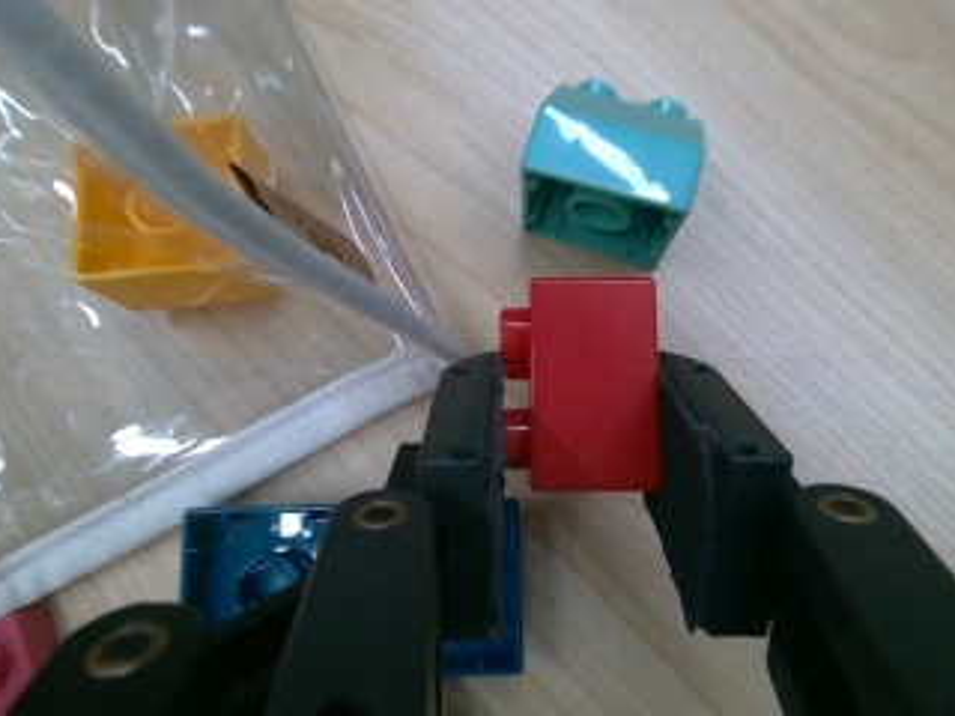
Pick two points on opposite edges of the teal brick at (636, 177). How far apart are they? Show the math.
Real size ≈ 3.1 cm
Opposite edges: (530, 143), (694, 196)
Size in the image = √((694 − 530)² + (196 − 143)²) = 172 px
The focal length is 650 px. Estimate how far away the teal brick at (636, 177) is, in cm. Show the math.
Distance = focal length × real size ÷ size in the image = 650 × 3.1 ÷ 172 = 11.7 cm
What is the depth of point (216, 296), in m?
0.134
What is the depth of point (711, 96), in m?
0.153
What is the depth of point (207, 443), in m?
0.138
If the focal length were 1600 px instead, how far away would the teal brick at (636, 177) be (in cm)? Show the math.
Distance = focal length × real size ÷ size in the image = 1600 × 3.1 ÷ 172 = 28.8 cm
